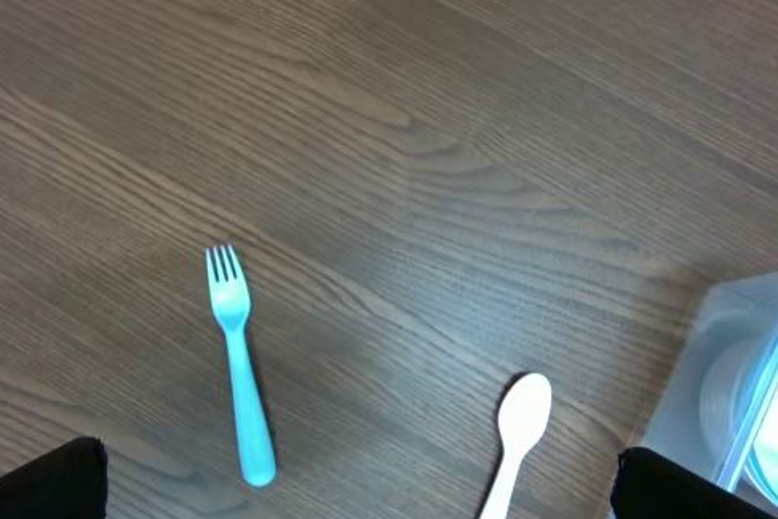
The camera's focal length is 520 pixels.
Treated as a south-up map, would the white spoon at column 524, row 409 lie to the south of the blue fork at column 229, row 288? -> no
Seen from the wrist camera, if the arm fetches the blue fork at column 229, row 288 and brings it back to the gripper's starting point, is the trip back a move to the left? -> no
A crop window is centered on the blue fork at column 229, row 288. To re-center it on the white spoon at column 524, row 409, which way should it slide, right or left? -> right
